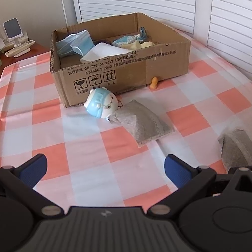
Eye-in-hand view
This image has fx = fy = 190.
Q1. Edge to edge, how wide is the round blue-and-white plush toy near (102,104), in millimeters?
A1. The round blue-and-white plush toy near (102,104): about 46 millimeters.

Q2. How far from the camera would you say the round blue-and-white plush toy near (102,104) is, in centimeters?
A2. Close to 26.9 centimeters.

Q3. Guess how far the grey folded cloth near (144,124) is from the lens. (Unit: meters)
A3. Roughly 0.242 meters.

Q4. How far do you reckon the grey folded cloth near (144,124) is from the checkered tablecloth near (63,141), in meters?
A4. Straight line: 0.123 meters.

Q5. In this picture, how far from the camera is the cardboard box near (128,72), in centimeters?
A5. Looks like 30.5 centimeters.

